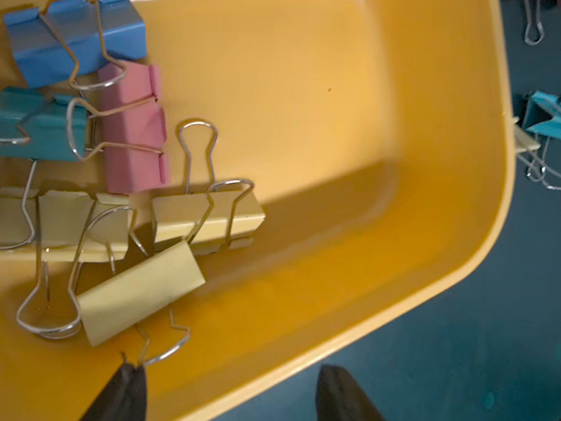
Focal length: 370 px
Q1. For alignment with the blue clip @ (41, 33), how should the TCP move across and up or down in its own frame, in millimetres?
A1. left: 74 / up: 69

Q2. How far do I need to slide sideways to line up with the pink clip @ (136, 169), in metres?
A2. left: 0.040

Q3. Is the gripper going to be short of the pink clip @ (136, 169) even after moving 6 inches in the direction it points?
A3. No.

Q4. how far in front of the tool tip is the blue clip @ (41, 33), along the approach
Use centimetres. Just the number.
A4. 8.9

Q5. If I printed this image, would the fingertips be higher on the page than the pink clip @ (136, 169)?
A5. No.

